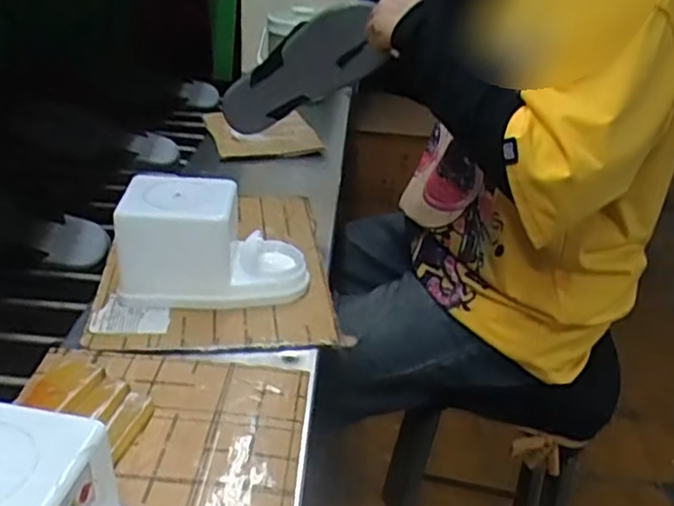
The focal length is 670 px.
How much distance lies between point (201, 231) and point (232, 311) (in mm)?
96

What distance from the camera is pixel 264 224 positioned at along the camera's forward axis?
869 millimetres

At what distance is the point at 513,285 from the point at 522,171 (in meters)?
0.24

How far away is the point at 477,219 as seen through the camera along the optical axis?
83.6cm

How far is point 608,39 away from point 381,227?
1.646 feet

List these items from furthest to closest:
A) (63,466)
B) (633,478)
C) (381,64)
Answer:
(633,478)
(381,64)
(63,466)

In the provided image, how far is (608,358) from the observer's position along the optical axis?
3.059 ft

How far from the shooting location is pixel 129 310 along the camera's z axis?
0.67 meters

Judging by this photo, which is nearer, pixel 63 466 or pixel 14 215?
pixel 63 466

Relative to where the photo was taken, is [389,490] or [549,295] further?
[389,490]

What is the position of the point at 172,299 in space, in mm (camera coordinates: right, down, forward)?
(-167, 47, 677)

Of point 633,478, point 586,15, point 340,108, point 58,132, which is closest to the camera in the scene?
point 586,15

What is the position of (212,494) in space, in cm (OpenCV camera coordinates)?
(-8.8, 17.0, 47.1)

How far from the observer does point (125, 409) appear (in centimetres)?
51.9

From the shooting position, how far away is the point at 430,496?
4.672ft

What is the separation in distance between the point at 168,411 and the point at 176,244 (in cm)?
17.3

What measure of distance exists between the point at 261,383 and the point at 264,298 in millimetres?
127

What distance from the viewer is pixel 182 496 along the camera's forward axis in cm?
46.7

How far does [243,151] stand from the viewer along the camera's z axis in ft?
3.60

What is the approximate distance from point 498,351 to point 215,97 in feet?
2.71

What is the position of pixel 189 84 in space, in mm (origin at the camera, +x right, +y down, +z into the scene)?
(-303, -348, 1376)

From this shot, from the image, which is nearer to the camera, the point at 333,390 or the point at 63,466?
the point at 63,466

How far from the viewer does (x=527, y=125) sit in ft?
2.04
